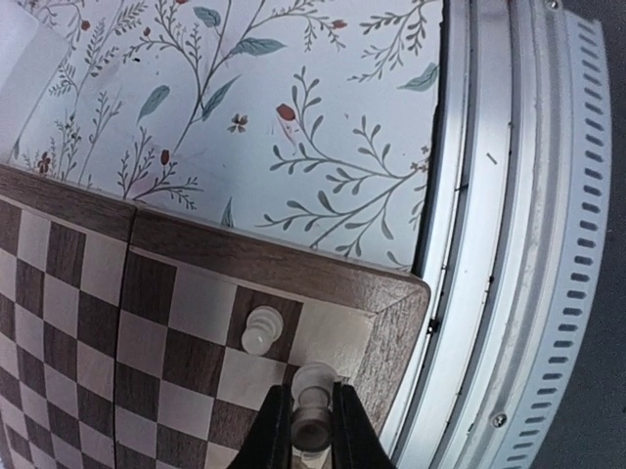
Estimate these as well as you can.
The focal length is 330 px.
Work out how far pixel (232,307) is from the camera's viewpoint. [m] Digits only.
0.144

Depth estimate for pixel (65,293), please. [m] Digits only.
0.148

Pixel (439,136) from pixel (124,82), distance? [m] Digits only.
0.186

